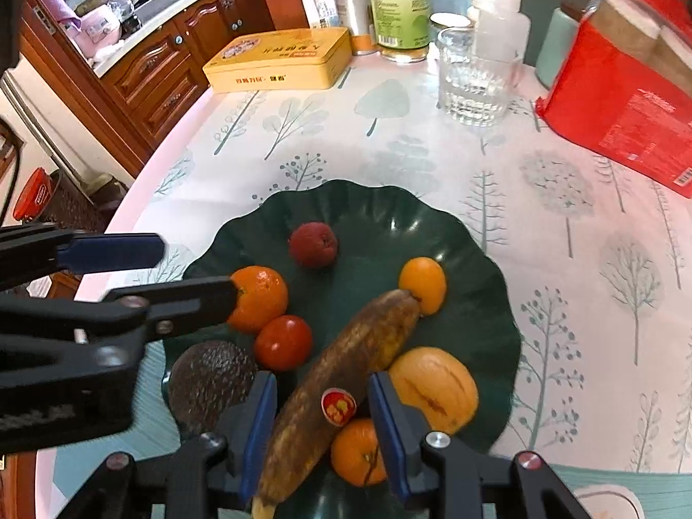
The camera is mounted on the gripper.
Picture-wise, does getting the small orange fruit located at 423,278 to the brown banana require moving it down or up?
Options: up | down
down
From the viewpoint of the camera, is the dark avocado to the right or left of the dark green plate located at 424,222?
Options: right | left
left
State whether the yellow fruit located at 435,389 lies to the right or left of the red lychee as seen in the image.
Options: left | right
right
So in this shot, is the small orange fruit located at 423,278 right or left of the red tomato located at 283,343?
Options: right | left
right
In this photo, which way must the red lychee travel vertically to reach the red tomato located at 283,343: up or down?
Options: down | up
down
